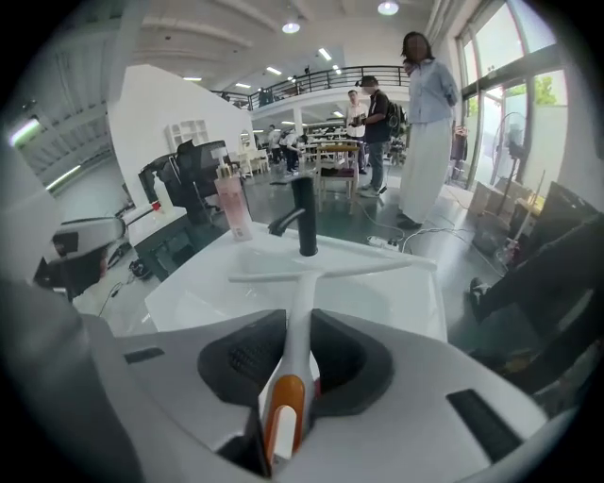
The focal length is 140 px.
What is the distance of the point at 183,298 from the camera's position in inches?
10.85

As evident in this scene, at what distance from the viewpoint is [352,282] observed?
0.237 m

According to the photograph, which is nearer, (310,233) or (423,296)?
(423,296)

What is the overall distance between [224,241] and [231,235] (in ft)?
0.117

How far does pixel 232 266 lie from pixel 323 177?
4.197 feet

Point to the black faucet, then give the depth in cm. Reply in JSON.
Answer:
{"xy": [305, 218], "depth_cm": 29.5}

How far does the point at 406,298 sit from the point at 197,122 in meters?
4.500

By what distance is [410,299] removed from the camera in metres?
0.196

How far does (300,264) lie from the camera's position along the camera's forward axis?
1.057ft

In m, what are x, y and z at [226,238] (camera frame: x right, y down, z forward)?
(-0.249, -0.005, 0.440)

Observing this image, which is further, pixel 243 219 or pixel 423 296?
pixel 243 219

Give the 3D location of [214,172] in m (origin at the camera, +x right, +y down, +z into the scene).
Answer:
(-0.933, -0.725, 1.319)

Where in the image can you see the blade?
(330, 273)

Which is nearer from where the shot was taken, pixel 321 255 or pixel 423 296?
pixel 423 296

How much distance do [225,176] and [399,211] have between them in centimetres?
196.7

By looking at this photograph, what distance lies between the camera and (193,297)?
0.282 meters

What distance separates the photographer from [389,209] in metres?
1.671

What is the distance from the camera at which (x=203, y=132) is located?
2.615m

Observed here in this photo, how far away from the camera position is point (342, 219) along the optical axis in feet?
5.124
